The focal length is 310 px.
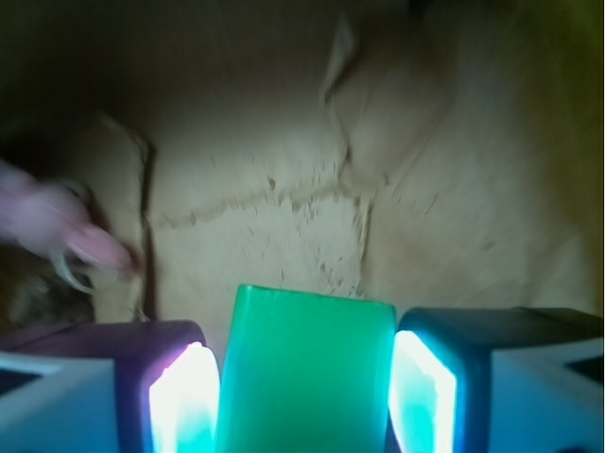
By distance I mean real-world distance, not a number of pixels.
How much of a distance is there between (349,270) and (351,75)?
0.296 ft

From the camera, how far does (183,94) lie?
6.04 inches

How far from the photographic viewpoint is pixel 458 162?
0.436 feet

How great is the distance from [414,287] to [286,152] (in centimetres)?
8.4

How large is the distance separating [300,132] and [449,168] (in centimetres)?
6.9

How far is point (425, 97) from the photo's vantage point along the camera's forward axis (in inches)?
5.38

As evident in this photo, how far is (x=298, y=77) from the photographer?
0.15 meters

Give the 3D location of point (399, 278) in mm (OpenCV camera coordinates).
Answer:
(49, 21, 136)

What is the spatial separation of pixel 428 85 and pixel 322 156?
0.187ft

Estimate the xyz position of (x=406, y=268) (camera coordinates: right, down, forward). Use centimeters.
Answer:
(5.2, 1.7, 13.5)

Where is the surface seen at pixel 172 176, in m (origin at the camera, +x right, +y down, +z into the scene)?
(-0.058, -0.027, 0.156)

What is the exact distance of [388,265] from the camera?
137 mm

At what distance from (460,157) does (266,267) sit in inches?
3.91

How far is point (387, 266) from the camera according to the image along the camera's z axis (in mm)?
137

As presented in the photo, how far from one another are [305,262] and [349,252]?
0.02 meters

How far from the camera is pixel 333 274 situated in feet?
0.46

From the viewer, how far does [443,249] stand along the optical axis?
5.20 inches

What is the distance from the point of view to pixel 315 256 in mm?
140
